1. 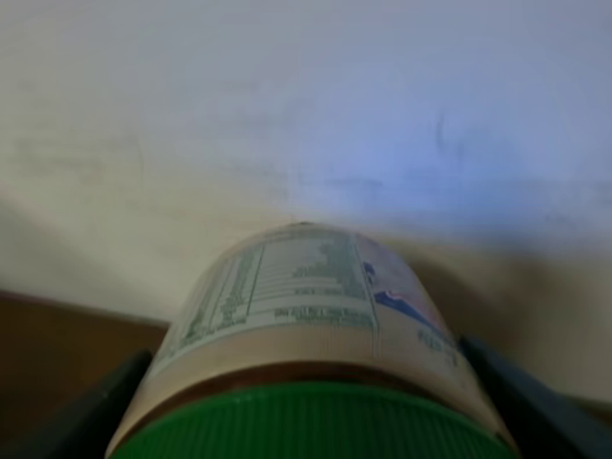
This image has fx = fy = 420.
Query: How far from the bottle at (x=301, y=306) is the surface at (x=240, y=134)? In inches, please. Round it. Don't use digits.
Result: Four inches.
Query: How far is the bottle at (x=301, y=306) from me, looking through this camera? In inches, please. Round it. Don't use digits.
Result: Three inches.
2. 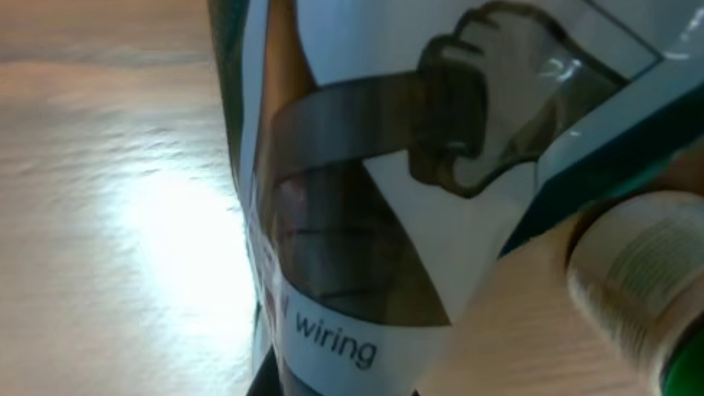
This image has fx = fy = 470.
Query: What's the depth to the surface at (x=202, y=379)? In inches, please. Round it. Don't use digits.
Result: Eight inches.
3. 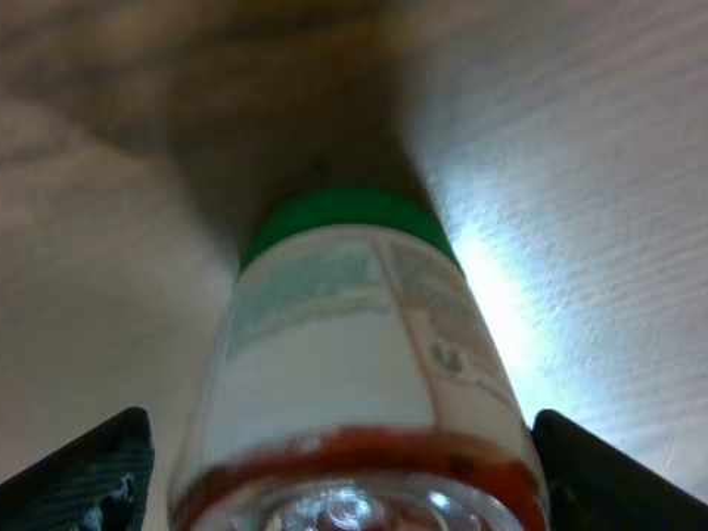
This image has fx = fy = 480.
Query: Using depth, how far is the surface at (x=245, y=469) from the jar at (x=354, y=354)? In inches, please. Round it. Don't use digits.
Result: One inch.
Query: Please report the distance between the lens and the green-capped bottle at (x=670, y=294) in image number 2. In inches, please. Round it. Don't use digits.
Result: Six inches.
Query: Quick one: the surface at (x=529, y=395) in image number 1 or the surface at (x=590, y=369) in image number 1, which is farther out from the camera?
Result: The surface at (x=590, y=369) in image number 1.
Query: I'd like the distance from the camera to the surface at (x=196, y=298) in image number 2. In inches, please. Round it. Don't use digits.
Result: Eight inches.
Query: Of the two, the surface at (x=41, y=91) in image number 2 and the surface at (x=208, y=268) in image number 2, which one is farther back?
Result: The surface at (x=208, y=268) in image number 2.
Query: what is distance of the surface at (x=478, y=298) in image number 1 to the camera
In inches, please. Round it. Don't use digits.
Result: Seven inches.
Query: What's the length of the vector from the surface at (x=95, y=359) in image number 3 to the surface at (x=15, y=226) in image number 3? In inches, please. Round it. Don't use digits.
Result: Two inches.
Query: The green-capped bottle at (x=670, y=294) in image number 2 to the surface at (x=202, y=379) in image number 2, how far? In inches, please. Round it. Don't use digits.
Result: Seven inches.
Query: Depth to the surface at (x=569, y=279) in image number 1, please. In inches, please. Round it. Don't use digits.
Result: Seven inches.
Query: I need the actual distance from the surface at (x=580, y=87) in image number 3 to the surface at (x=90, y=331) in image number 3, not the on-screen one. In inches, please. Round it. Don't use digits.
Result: Six inches.
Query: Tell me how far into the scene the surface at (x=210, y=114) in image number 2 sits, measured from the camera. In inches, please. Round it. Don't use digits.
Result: Six inches.
